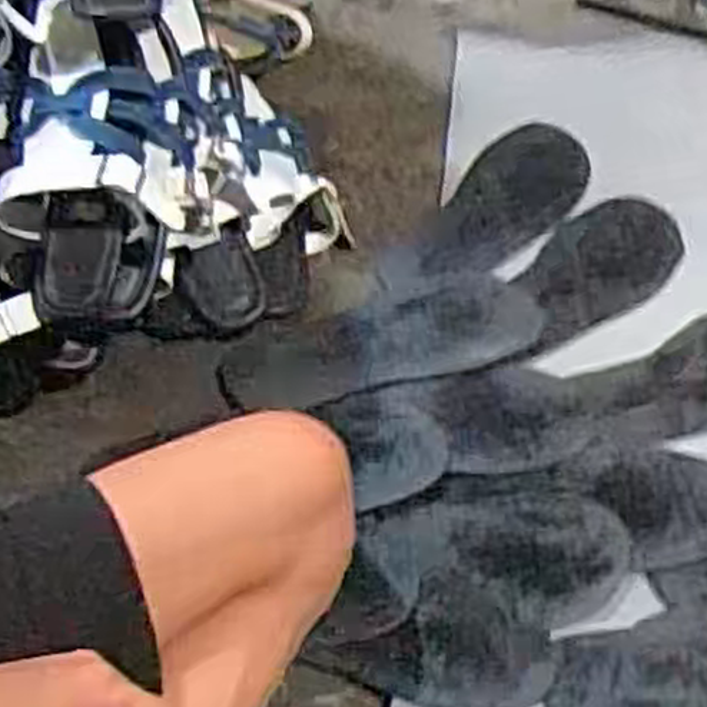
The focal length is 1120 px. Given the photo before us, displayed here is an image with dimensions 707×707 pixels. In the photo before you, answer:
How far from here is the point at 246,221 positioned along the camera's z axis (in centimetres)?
88.8

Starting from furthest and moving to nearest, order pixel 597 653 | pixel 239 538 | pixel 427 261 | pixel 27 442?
pixel 427 261 > pixel 27 442 > pixel 597 653 > pixel 239 538

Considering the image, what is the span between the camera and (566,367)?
0.892 m

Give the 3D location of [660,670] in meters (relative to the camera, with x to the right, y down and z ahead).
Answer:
(0.201, 0.207, 0.733)

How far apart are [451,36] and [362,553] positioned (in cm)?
60.3

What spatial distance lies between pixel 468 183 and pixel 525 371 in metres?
0.217

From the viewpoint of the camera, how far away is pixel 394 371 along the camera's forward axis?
876 millimetres

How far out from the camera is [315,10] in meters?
1.159

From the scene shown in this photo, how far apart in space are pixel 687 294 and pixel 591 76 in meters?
0.282

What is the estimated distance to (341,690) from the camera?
0.740m

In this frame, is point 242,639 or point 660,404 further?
point 660,404

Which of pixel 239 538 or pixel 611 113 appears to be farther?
pixel 611 113

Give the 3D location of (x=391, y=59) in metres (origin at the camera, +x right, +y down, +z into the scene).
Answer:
(0.039, -0.301, 1.146)

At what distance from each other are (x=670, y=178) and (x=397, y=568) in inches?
18.66

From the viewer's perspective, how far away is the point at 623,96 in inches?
43.09

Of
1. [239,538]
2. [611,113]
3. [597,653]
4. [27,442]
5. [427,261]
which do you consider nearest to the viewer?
[239,538]

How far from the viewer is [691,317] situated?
940 millimetres

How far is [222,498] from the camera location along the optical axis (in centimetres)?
67.3

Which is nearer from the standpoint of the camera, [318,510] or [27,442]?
[318,510]

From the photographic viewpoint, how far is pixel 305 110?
106.1 centimetres

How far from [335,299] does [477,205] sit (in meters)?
0.172

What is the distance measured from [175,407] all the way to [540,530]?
0.937 feet

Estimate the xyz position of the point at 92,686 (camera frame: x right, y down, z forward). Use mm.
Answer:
(-129, 164, 558)
